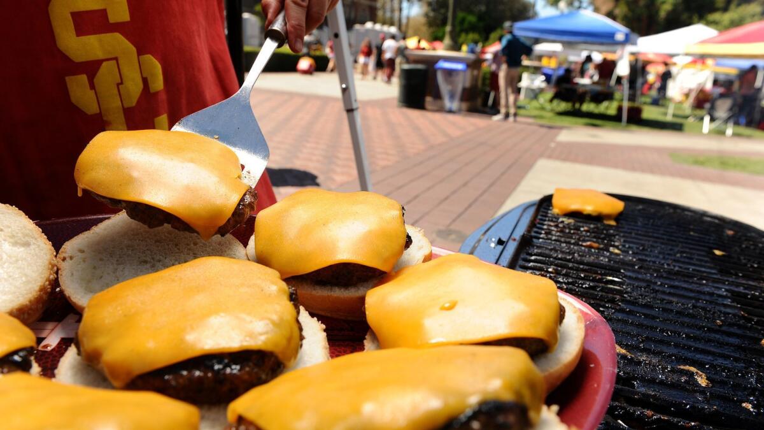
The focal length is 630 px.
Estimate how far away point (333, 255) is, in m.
0.335
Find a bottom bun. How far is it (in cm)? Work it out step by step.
Location: (209, 411)
Endpoints: (56, 379), (328, 352)
Span in pixels = √((328 - 56)² + (379 - 352)²) = 273 px
Physical span ≈ 11.6 cm
Distance from the camera = focal length · physical span / span in pixels = 630 · 11.6 / 273 = 26.8 cm
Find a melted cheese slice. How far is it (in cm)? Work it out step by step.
Location: (188, 316)
Endpoints: (77, 335), (289, 301)
Span in pixels = √((289 - 77)² + (335 - 301)²) = 215 px
Physical span ≈ 8.8 cm
Distance from the camera = focal length · physical span / span in pixels = 630 · 8.8 / 215 = 25.8 cm
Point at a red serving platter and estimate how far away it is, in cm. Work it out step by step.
Location: (349, 339)
Endpoints: (56, 293), (615, 376)
Span in pixels = √((615 - 56)² + (376 - 293)²) = 565 px
Physical span ≈ 28.6 cm
Distance from the camera = focal length · physical span / span in pixels = 630 · 28.6 / 565 = 31.9 cm
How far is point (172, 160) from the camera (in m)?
0.319
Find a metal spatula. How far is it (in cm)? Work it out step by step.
Location: (240, 113)
Endpoints: (241, 178), (281, 11)
Span in pixels = √((281 - 241)² + (178 - 11)²) = 172 px
Physical span ≈ 11.0 cm
Distance from the camera = focal length · physical span / span in pixels = 630 · 11.0 / 172 = 40.3 cm
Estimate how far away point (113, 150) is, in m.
0.313
